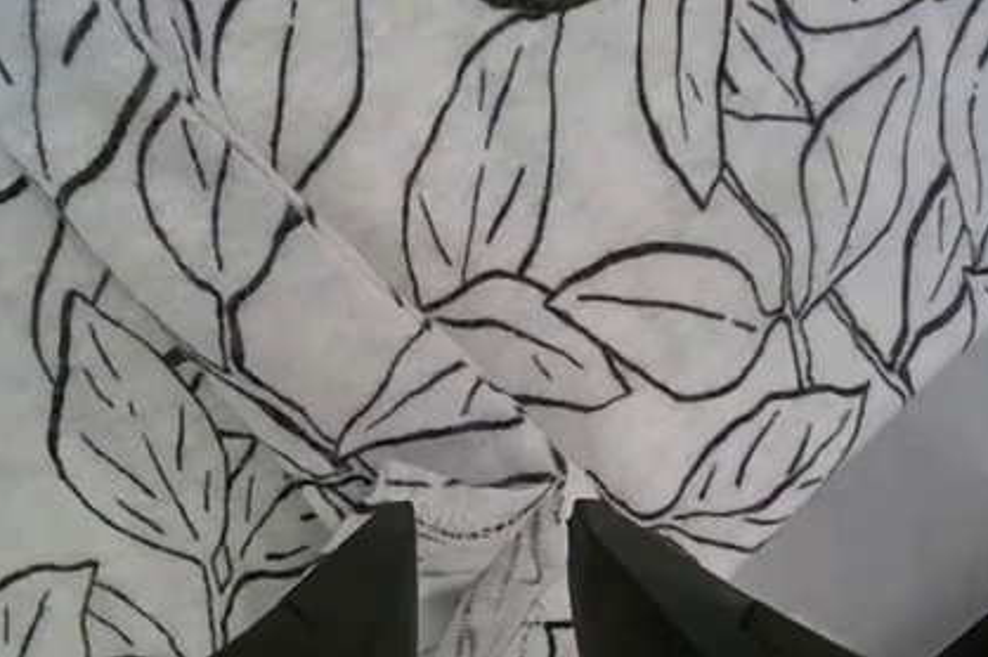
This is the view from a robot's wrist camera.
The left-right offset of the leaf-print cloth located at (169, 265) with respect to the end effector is 2.0 inches left.
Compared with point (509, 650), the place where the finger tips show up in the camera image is higher.
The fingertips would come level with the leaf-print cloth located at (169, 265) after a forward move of 1.0 inches.
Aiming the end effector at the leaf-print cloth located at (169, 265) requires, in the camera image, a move up.
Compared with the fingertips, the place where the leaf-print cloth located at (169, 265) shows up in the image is higher.
